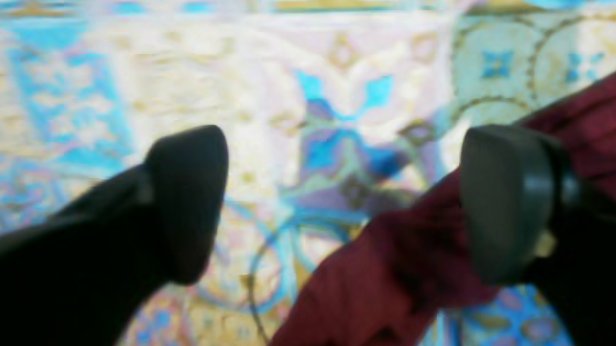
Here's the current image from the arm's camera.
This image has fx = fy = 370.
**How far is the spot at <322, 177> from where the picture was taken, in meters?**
About 0.184 m.

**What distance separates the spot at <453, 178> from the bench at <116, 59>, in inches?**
Somewhere around 7.4 in.

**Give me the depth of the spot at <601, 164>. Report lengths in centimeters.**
11.1 cm from the camera.

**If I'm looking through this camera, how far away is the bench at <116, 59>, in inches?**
The bench at <116, 59> sits about 8.5 in away.

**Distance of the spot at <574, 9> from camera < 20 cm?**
Yep.

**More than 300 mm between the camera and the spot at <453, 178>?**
Nope.

